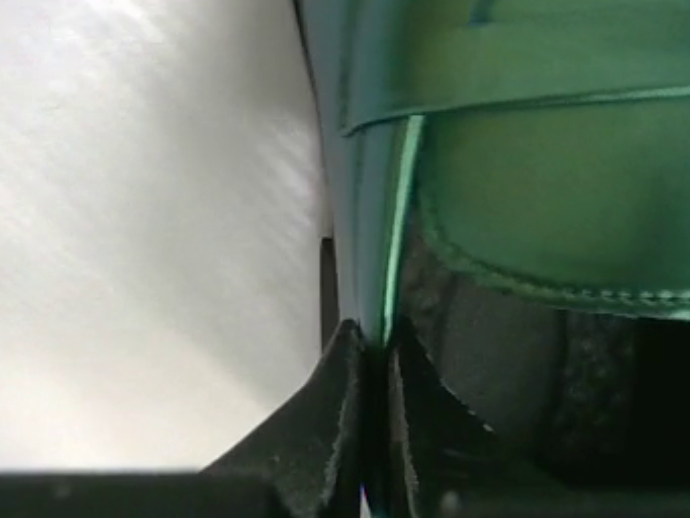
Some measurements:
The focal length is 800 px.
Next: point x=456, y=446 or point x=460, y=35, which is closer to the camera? point x=456, y=446
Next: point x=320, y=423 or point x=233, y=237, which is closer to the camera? point x=320, y=423
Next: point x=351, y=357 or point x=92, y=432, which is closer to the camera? point x=351, y=357
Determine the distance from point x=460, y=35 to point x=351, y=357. 5.0 cm
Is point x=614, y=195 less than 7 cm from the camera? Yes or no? no
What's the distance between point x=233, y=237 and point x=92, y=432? 7.7 cm
